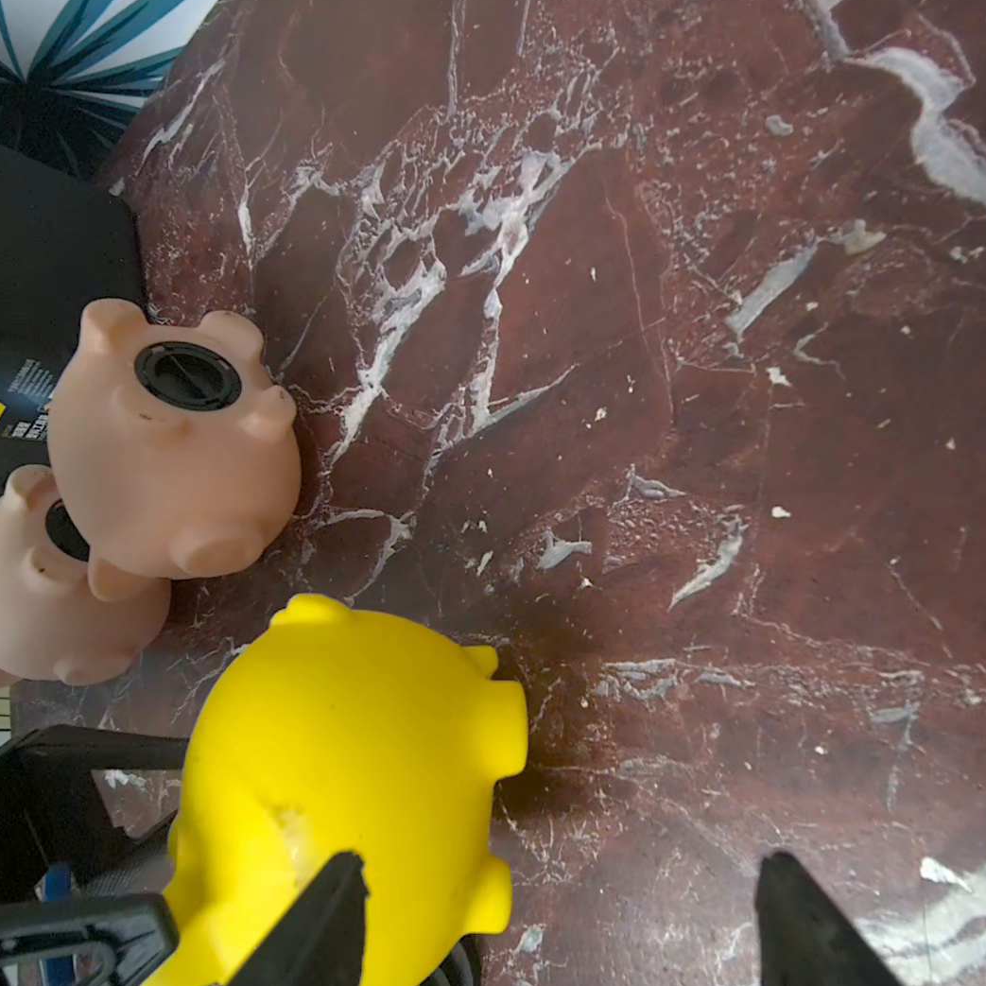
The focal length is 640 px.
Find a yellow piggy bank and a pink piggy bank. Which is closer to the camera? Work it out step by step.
Yellow piggy bank: pixel (359, 733), depth ≈ 17.8 cm
Pink piggy bank: pixel (44, 631), depth ≈ 35.5 cm
Comparison: 17.8 < 35.5
Closer to the camera: yellow piggy bank
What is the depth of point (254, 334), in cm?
32.7
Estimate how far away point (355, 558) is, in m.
0.321
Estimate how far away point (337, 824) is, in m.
0.171
